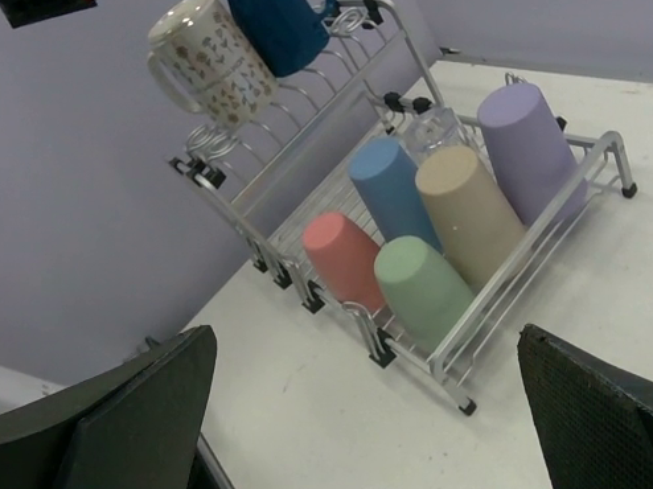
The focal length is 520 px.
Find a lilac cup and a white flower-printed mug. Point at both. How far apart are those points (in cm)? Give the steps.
Lilac cup: pixel (533, 160), depth ≈ 48.1 cm
White flower-printed mug: pixel (197, 44), depth ≈ 50.7 cm
Offset across the image ≈ 34.2 cm
Depth offset = 50.7 - 48.1 = 2.6 cm
Straight-line distance = √(offset across the image² + depth offset²) = √(34.2² + 2.6²) = 34.3 cm
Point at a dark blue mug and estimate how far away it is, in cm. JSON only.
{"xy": [271, 11], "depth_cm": 54.4}
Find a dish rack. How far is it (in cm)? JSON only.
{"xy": [230, 169], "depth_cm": 53.8}
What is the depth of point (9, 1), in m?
0.395
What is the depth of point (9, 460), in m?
0.065
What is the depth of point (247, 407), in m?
0.655
